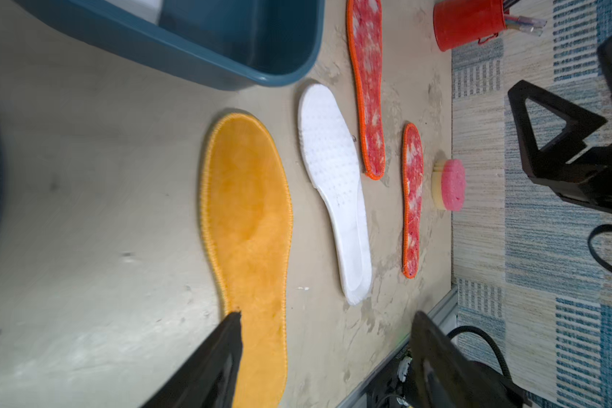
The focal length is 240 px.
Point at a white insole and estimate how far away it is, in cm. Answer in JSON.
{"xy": [328, 149], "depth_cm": 26.3}
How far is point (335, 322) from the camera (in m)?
0.28
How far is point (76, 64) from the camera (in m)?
0.13
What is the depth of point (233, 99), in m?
0.19
